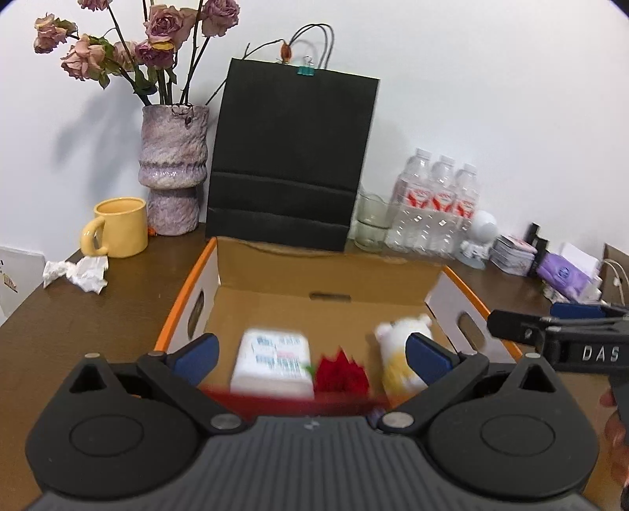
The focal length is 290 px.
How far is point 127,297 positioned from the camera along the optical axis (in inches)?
12.90

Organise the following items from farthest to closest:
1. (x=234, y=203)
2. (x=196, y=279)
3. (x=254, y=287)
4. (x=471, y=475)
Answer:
(x=234, y=203), (x=254, y=287), (x=196, y=279), (x=471, y=475)

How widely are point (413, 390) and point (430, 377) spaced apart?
0.126 m

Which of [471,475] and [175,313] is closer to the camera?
[471,475]

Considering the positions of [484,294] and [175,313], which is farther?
[484,294]

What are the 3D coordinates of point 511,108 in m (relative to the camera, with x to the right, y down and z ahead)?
(0.487, -0.382, 0.527)

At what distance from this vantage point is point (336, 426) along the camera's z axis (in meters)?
0.058

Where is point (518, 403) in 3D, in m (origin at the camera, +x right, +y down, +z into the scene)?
(0.053, 0.036, 0.055)

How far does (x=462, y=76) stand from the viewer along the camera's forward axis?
1.624ft

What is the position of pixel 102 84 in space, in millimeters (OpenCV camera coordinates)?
(-329, -280, 305)

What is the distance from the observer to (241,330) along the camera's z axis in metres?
0.321

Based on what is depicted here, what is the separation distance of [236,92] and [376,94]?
8.90 inches

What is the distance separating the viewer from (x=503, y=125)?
0.549 metres

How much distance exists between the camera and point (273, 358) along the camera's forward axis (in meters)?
0.233

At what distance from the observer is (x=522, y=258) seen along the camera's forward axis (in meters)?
0.634

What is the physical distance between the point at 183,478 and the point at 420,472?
0.044 meters

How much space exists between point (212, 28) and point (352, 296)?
0.449 meters

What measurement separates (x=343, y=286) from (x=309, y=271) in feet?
0.172

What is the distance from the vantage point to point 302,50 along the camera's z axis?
466 millimetres

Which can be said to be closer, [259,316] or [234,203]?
[259,316]

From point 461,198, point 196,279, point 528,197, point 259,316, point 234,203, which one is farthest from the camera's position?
point 528,197

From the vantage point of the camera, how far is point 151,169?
432 millimetres

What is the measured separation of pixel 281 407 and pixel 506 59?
819 millimetres
